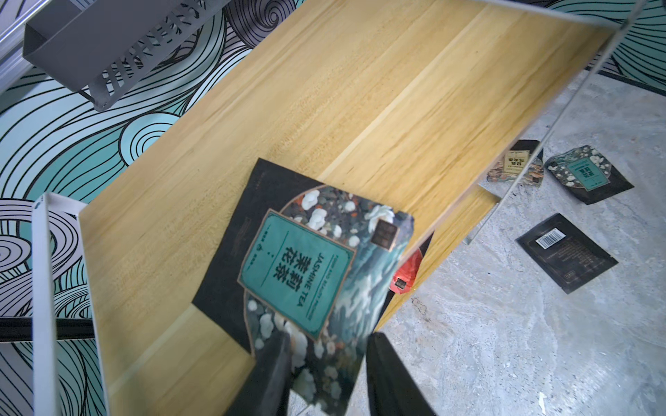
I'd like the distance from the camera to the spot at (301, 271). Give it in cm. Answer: About 9.8cm.
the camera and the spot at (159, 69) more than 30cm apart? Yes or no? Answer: Yes.
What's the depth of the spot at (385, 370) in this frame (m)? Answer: About 0.072m.
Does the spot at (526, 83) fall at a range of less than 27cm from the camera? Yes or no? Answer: Yes.
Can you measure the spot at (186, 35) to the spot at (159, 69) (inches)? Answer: About 7.0in.
